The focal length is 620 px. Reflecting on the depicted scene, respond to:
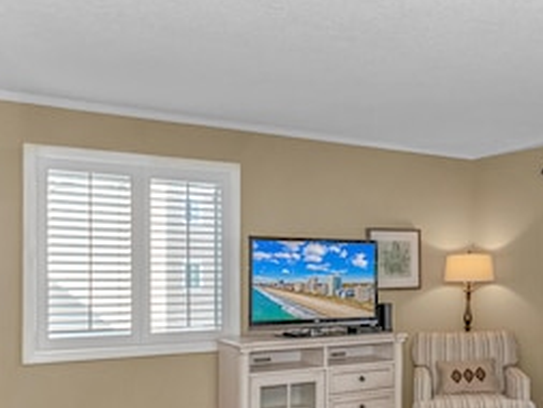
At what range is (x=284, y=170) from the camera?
4.82 m

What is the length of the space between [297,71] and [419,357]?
238 centimetres

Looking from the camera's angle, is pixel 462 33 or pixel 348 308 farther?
pixel 348 308

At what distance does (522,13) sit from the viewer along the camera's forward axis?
2.52 m

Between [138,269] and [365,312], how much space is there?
1693 mm

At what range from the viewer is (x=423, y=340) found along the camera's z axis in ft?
15.2

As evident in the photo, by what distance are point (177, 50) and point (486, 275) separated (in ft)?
9.80

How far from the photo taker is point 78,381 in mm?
4194

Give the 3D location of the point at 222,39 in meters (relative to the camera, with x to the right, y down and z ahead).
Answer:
(-0.19, -0.73, 3.09)

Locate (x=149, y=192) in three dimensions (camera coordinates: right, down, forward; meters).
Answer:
(-0.77, -0.05, 4.50)

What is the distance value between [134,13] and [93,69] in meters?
0.87

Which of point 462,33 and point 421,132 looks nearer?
point 462,33

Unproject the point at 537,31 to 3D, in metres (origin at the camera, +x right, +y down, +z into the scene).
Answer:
(1.18, -0.76, 2.67)

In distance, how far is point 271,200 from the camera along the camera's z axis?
187 inches

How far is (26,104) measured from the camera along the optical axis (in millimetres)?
4286

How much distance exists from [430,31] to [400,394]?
8.94 ft

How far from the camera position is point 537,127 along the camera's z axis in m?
4.33

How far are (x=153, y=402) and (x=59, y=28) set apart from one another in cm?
242

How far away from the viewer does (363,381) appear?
435 centimetres

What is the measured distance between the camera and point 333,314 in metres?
4.75
